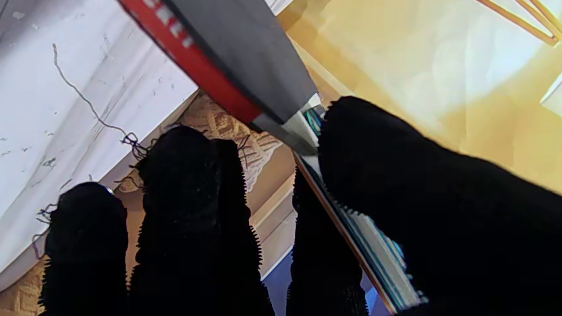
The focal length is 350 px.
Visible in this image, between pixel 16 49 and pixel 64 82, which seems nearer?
pixel 16 49

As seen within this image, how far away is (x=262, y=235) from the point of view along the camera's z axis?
0.54 metres

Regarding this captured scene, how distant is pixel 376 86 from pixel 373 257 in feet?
1.77

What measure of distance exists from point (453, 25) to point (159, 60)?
0.53m

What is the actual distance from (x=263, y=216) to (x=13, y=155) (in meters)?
0.36

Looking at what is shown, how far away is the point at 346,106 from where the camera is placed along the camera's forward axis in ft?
0.27

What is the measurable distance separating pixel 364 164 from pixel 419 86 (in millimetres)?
593

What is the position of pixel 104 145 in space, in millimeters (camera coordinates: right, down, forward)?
(-196, -14, 370)

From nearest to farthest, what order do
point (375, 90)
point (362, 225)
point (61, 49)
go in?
point (362, 225) < point (61, 49) < point (375, 90)

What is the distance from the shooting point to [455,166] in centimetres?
6.6

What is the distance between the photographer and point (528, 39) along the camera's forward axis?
65.7cm

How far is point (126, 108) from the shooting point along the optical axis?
352mm

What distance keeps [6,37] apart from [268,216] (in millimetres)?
425

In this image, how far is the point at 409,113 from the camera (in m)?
0.60

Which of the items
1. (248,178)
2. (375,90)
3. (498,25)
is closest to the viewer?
(248,178)

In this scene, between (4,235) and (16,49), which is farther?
(4,235)

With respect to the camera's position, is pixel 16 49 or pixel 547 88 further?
pixel 547 88

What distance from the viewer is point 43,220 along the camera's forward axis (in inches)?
14.86

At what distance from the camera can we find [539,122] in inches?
24.89

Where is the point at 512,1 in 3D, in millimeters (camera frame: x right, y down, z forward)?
(402, -275, 664)

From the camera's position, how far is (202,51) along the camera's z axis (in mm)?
89

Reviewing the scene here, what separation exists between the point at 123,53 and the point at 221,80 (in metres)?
0.22

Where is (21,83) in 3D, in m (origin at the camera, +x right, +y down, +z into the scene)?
(-0.166, -0.048, 0.206)
